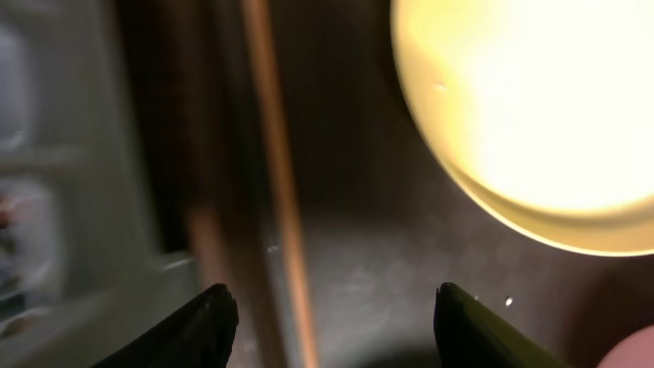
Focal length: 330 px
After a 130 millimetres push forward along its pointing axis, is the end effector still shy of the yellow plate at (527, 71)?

no

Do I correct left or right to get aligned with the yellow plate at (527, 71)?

Should be right.

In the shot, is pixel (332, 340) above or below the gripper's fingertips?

Pixel (332, 340) appears below the gripper's fingertips in the shot.

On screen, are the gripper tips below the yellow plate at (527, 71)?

Yes.

